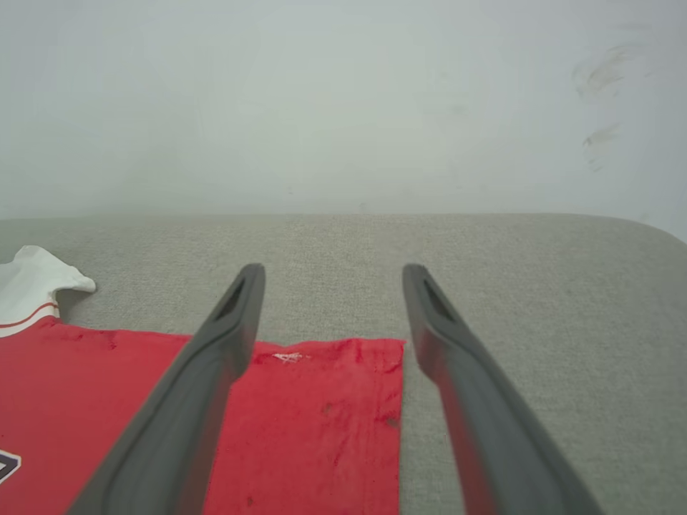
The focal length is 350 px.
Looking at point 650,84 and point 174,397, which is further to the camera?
point 650,84

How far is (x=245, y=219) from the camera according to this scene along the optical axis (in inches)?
16.97

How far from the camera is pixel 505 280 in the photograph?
303mm

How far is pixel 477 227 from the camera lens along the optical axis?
0.38 m

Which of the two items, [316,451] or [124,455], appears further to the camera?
[316,451]

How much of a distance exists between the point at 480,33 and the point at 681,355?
41.7 cm

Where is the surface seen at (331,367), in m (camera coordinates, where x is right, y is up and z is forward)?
(-0.008, -0.074, 0.237)

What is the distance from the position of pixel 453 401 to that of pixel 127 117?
2.218ft

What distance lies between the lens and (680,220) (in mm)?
563

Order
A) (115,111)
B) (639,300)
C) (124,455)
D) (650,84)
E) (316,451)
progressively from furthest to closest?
(115,111) > (650,84) > (639,300) > (316,451) > (124,455)

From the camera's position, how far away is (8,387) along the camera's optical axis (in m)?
0.24

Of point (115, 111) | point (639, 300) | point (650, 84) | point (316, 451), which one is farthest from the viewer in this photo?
point (115, 111)

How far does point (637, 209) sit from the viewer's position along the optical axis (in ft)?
1.84

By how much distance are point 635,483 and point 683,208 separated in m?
0.57

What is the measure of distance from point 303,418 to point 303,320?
0.266 feet

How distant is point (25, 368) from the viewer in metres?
0.25

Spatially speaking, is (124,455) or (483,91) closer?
(124,455)

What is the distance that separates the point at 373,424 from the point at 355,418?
0.01m

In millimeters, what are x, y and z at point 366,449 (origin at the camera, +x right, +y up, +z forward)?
(13, -107, 197)

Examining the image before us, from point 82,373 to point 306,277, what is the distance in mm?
186

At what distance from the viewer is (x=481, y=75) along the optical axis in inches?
18.81

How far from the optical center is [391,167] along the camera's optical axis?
56.8cm

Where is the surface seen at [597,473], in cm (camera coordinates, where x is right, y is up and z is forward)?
(13.3, -11.4, 18.4)
